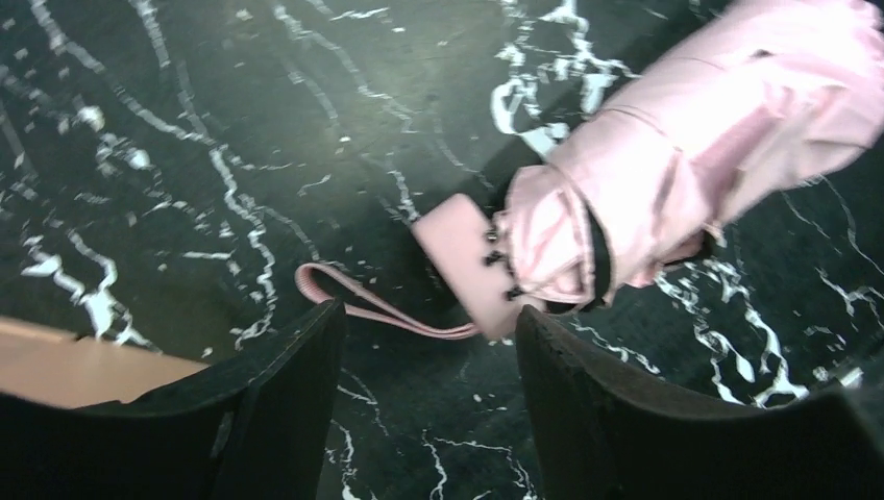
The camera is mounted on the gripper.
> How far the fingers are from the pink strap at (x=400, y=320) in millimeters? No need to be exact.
My estimate: 49 mm.
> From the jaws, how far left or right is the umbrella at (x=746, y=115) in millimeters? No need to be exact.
That's 99 mm to the right.
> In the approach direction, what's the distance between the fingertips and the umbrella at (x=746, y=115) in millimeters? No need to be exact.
Estimated 39 mm.
